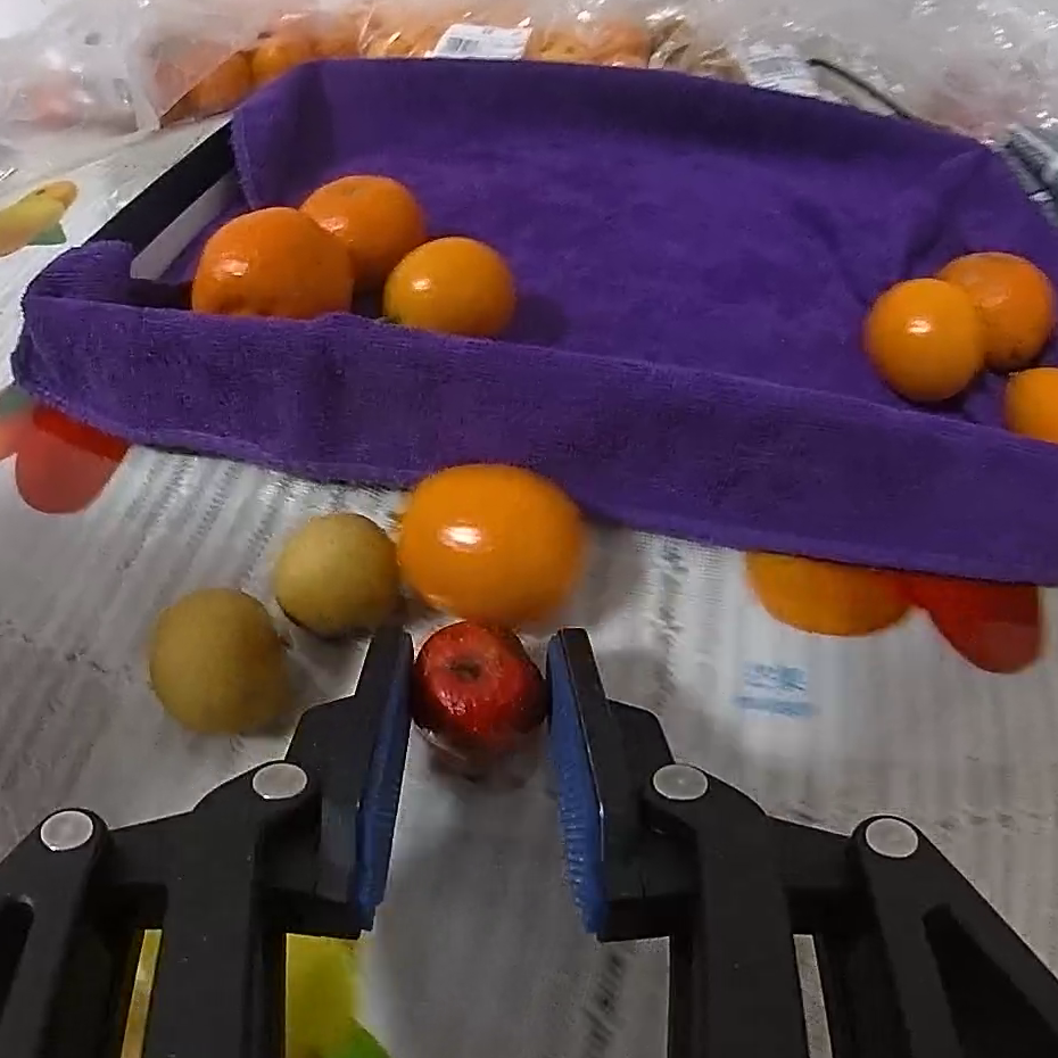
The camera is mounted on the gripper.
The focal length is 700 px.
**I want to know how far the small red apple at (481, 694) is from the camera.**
0.103 m

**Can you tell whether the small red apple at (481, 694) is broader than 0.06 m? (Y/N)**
N

